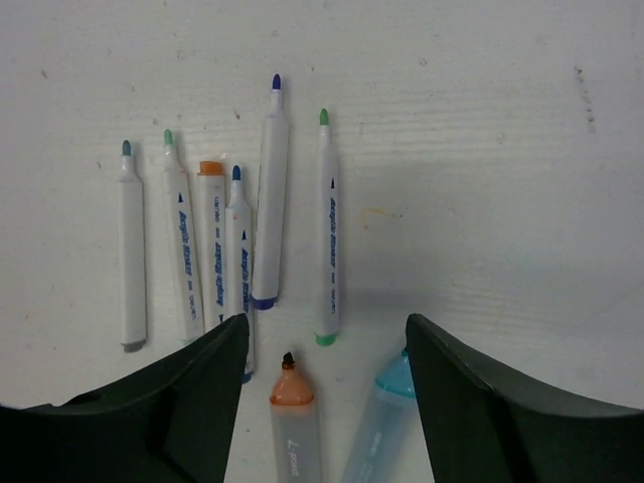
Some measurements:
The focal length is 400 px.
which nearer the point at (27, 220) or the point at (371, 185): point at (371, 185)
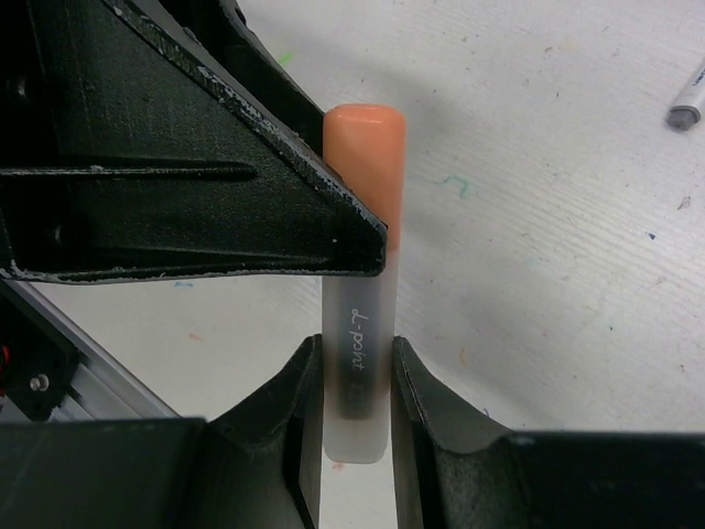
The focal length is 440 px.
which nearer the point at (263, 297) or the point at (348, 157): point at (348, 157)
